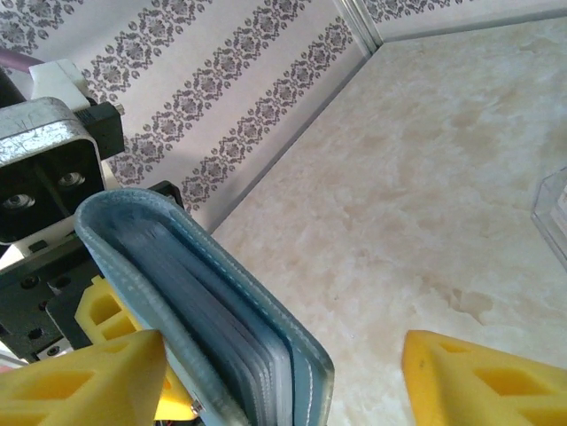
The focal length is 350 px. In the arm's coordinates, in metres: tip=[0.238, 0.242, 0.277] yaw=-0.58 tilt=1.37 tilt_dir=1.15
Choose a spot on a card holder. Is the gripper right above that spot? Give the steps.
Card holder: pixel (227, 330)
Spot straight below the gripper: (286, 348)
Error right in the picture ≈ 0.002 m
Error up in the picture ≈ -0.006 m, after correcting for the viewing angle (in raw pixels, the point is above the landing spot)
Picture right, in the arm's axes = (cos(yaw), sin(yaw)) = (cos(-0.58), sin(-0.58)) = (0.836, -0.548)
Picture up, in the arm's axes = (-sin(yaw), cos(yaw)) = (0.548, 0.836)
Move = error right * picture right + error up * picture up = 0.002 * (0.836, -0.548) + (-0.006) * (0.548, 0.836) = (-0.002, -0.006) m
New position = tip + move = (0.238, 0.242) + (-0.002, -0.006) = (0.236, 0.236) m
Length of the move = sqrt((-0.002)^2 + (-0.006)^2) = 0.006 m
Lined up (within 0.02 m)? 0.006 < 0.02, so yes
